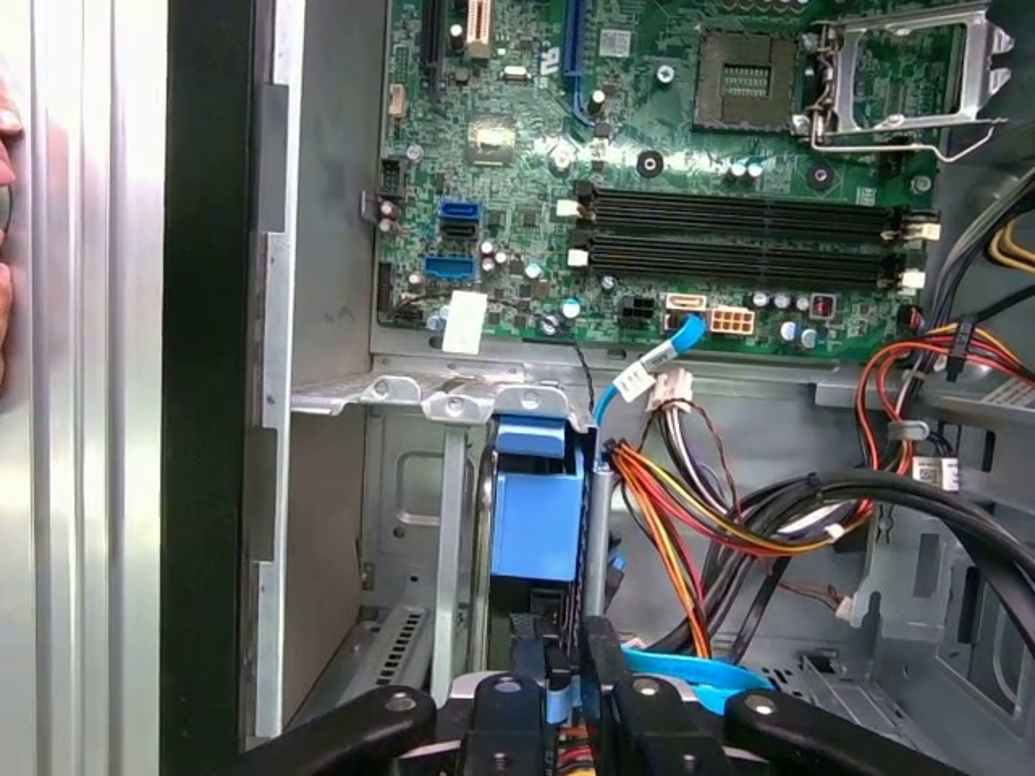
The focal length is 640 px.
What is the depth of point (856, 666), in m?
0.312
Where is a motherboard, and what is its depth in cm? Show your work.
Location: (605, 165)
Edges: (382, 153), (935, 182)
Size in pixels = sqrt((935 - 382)^2 + (182 - 153)^2) = 554 px
Actual size: about 24.7 cm
Depth = focal length * actual size / size in pixels = 640 * 24.7 / 554 = 28.5 cm
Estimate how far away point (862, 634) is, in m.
0.313
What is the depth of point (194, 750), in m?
0.150
